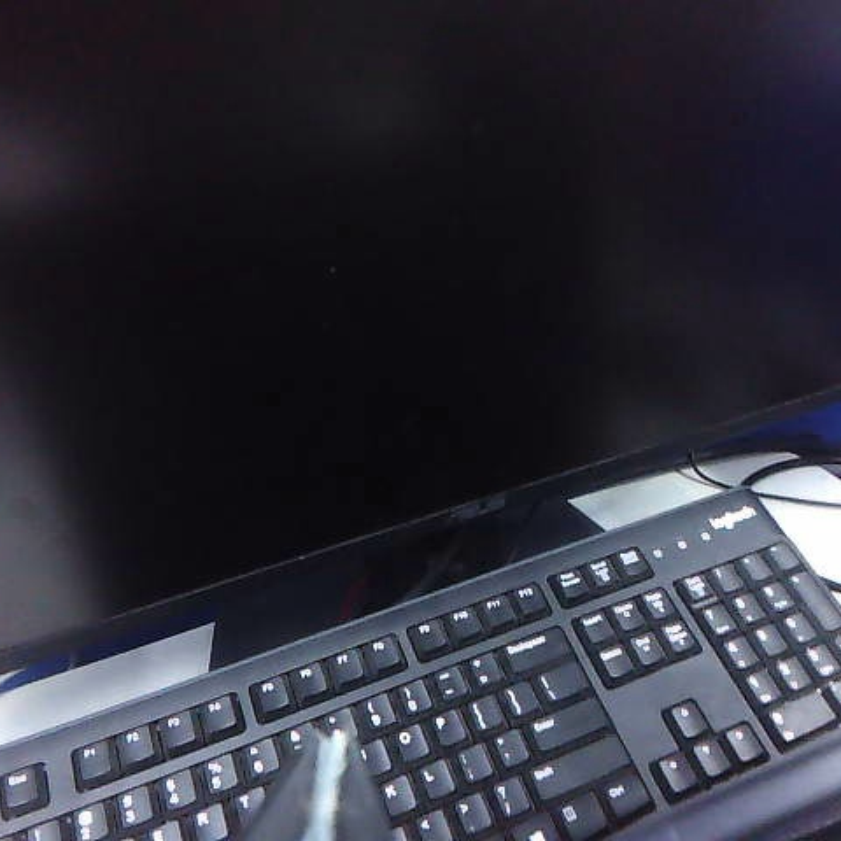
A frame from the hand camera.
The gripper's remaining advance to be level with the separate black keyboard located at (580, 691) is 22.0 cm.
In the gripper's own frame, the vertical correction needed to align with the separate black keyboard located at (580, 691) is 23.1 cm down.
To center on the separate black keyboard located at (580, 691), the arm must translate right.
